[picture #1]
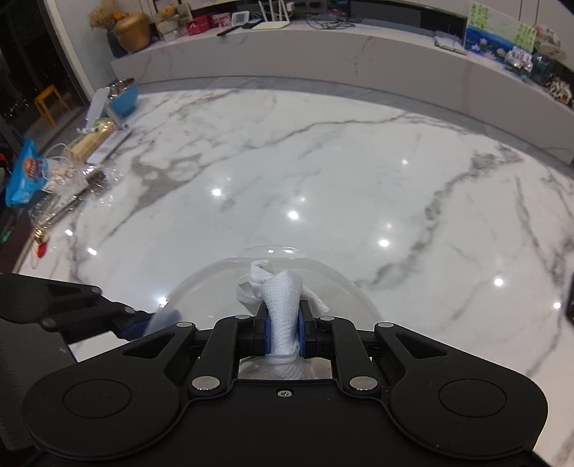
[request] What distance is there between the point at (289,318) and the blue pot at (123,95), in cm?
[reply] 62.9
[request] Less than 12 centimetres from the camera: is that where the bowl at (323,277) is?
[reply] No.
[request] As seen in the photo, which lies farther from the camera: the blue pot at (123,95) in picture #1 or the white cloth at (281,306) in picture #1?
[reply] blue pot
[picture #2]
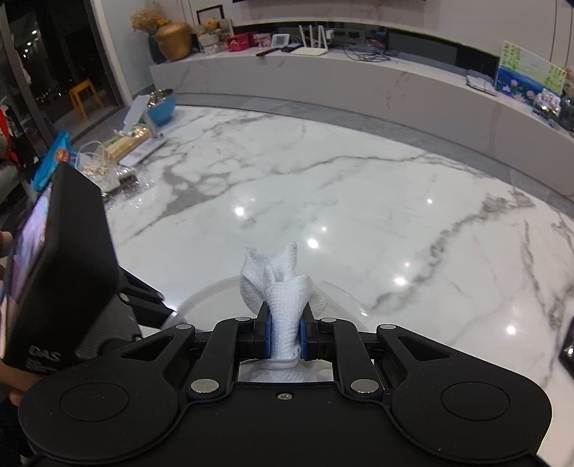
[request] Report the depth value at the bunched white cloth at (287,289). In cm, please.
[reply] 12.4
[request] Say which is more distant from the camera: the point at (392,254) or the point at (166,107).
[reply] point at (166,107)
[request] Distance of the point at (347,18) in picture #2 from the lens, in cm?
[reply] 115.5
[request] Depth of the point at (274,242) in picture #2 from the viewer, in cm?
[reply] 31.9
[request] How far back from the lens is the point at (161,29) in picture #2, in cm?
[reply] 161.0
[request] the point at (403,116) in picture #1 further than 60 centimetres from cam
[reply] No.
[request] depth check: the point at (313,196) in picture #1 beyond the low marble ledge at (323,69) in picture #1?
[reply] No.
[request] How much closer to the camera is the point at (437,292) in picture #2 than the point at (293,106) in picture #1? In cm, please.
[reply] 15.4
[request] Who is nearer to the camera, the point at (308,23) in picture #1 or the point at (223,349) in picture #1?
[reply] point at (223,349) in picture #1
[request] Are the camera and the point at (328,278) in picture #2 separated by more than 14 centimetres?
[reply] Yes.
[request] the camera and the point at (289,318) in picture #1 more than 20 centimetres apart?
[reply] No.
